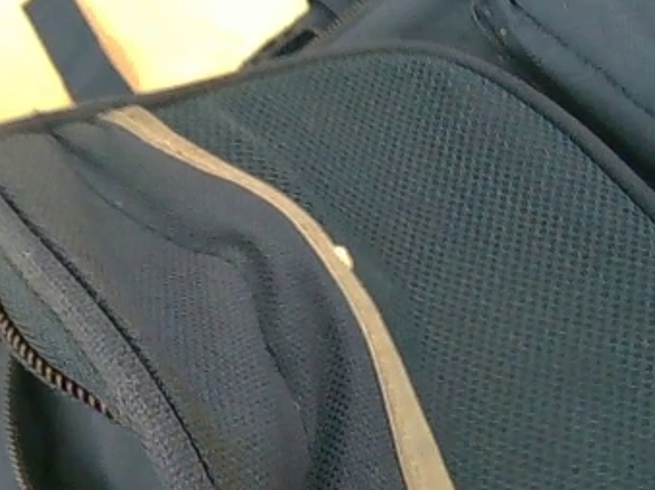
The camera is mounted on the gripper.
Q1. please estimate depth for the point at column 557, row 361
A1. I'd say 6.1 inches.

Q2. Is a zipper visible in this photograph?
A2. Yes, a zipper is visible.

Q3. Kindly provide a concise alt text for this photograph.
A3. Close-up of dark blue mesh fabric with a curved tan trim and a zipper.

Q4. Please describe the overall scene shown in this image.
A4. The image is a close view of a dark blue fabric item, possibly a bag, with mesh panels and a curved tan strip running across it. Zipper teeth appear at the lower left, and a small pale spot lies beside the strip. A bright, pale yellow surface and more dark fabric are visible in the background.

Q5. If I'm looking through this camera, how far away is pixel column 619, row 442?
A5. I'd say 5.8 inches.

